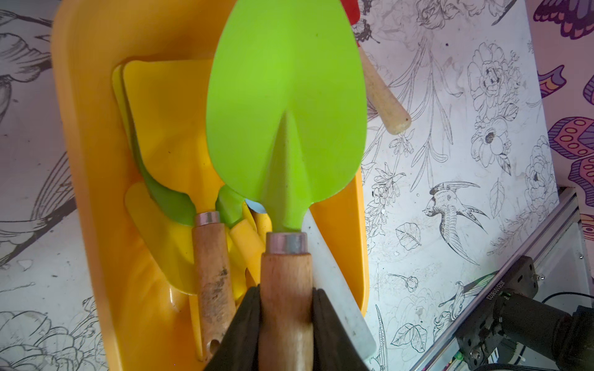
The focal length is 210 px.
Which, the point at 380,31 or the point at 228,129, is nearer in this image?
the point at 228,129

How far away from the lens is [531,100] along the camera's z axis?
349 millimetres

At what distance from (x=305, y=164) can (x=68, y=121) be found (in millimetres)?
111

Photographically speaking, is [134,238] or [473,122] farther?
[473,122]

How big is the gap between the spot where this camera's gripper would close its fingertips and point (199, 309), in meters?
0.066

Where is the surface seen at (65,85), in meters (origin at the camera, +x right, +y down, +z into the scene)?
(-0.102, -0.041, 0.095)

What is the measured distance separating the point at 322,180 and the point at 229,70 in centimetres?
5.6

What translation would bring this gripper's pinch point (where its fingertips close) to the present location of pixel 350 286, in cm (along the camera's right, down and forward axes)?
(5.0, 2.8, 7.1)

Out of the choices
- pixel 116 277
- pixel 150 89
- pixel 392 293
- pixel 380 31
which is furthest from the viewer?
pixel 392 293

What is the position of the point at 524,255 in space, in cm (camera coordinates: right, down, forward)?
(39.9, 11.6, 35.0)

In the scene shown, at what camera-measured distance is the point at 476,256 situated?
311 mm

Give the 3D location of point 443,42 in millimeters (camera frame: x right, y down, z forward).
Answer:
(203, -169, 270)

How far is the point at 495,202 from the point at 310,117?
1.306 feet

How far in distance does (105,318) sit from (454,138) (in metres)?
0.386

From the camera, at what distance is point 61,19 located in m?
0.094

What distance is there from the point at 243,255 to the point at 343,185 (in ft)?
0.300

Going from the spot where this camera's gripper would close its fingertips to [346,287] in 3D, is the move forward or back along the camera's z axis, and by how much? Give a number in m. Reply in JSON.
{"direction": "forward", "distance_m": 0.047}

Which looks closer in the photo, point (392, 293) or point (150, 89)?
point (150, 89)

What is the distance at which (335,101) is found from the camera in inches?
3.36

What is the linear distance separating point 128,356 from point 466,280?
401 millimetres

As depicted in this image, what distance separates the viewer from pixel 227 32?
81 mm

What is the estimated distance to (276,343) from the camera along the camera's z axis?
65mm

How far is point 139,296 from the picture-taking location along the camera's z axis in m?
0.134

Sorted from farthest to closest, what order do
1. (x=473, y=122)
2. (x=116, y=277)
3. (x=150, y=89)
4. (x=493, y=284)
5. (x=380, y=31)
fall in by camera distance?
(x=493, y=284) → (x=473, y=122) → (x=380, y=31) → (x=150, y=89) → (x=116, y=277)

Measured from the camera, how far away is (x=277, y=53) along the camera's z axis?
8.3cm

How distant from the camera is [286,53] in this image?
0.082 m

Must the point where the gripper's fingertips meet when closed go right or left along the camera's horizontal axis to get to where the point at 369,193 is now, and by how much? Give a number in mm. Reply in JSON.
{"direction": "right", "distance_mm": 93}
